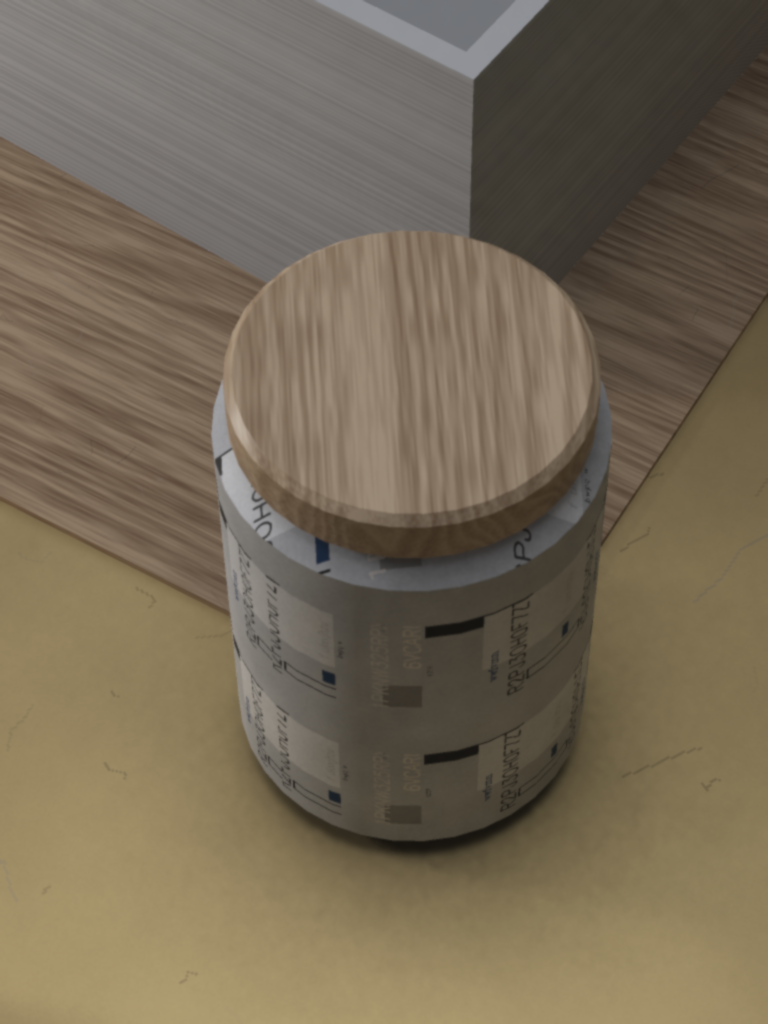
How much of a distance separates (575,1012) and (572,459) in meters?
0.148

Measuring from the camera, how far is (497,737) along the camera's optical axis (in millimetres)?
592

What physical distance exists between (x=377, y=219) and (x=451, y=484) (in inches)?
6.65

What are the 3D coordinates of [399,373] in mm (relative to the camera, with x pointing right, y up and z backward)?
(3, 29, -541)

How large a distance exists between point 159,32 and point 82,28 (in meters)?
0.031

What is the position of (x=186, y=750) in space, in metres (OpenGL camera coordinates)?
(-0.050, -0.060, -0.647)

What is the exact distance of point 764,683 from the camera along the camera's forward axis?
657 mm

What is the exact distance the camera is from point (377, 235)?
564 mm

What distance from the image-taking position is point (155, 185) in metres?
0.733

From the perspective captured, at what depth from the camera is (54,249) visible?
741 millimetres

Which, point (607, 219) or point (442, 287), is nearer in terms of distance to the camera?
point (442, 287)

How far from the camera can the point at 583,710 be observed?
25.72 inches

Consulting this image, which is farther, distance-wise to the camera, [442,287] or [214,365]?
[214,365]

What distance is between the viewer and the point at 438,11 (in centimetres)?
79.1

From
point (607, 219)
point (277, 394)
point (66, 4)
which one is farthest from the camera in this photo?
point (607, 219)

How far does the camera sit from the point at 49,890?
0.625 meters

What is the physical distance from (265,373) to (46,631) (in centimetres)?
15.3

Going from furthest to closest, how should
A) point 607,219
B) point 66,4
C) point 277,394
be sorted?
1. point 607,219
2. point 66,4
3. point 277,394

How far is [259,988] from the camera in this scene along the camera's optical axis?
24.01 inches

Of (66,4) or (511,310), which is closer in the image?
(511,310)

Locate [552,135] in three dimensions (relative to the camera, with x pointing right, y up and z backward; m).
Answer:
(0.044, 0.098, -0.672)

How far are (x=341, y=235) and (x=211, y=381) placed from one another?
56 millimetres

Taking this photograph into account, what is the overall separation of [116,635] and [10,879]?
7.3 cm
